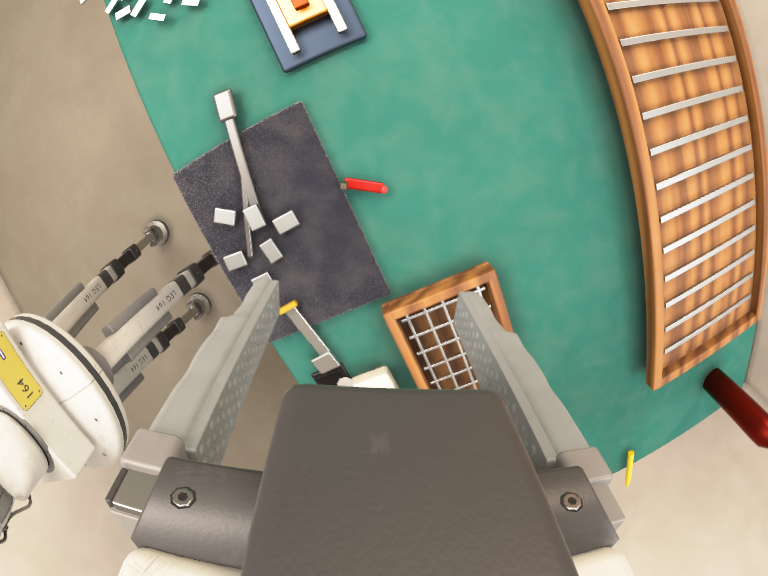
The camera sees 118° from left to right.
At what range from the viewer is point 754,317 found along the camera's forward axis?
0.514 m

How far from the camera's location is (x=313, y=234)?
47.0cm

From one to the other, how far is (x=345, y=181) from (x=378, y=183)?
43 mm

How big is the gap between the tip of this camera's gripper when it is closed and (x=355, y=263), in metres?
0.324

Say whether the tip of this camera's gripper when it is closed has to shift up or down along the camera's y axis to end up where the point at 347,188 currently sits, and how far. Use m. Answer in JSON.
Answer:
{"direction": "up", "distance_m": 0.129}

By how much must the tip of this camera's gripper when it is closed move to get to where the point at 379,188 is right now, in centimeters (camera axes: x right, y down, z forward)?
(0.1, -12.9, 28.2)

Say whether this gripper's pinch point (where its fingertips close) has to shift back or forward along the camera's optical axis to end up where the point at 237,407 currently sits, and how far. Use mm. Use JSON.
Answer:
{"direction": "back", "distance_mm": 67}

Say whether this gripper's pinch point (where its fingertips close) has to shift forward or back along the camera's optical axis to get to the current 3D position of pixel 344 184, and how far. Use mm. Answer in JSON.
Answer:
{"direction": "forward", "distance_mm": 248}

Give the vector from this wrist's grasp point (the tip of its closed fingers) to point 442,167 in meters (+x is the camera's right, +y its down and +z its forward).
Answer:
(0.081, -0.158, 0.282)

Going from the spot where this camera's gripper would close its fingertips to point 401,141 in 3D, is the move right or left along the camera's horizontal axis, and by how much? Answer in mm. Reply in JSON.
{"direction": "right", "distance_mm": 28}

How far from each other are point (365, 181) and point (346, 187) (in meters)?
0.038

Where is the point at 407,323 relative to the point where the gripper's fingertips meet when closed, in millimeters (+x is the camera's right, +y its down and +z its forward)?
(40, 44, 359)

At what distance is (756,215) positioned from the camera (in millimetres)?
446

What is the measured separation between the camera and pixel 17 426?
1.118ft

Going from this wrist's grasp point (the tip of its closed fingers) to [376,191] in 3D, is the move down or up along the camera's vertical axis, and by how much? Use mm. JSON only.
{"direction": "up", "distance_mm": 126}

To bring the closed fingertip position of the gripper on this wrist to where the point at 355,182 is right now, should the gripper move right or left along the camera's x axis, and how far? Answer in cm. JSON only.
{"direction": "left", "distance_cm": 2.8}

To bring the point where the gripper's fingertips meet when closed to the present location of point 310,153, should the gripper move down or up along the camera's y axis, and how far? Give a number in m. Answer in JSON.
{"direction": "up", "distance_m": 0.170}

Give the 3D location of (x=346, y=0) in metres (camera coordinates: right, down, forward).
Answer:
(-0.044, -0.341, 0.351)

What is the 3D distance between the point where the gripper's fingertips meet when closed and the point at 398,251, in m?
0.330

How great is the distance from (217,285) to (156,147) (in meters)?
0.545
